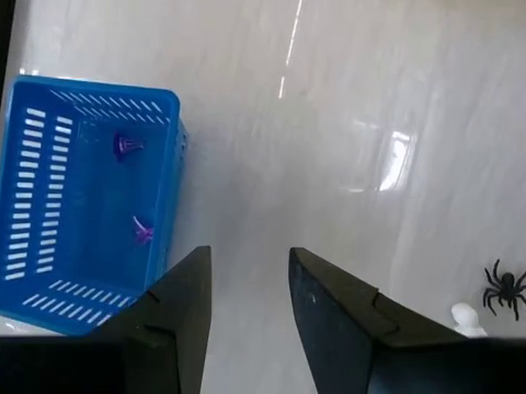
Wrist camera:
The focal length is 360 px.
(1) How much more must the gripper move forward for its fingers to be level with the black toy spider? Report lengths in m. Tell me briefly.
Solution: Still 0.08 m.
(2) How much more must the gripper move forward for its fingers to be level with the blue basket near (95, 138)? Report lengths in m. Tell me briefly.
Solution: Still 0.17 m.
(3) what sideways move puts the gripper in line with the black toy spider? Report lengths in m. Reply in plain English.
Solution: Roughly 0.16 m to the right for the black toy spider.
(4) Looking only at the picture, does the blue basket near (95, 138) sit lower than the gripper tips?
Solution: No.
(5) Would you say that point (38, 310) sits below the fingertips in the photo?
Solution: Yes.
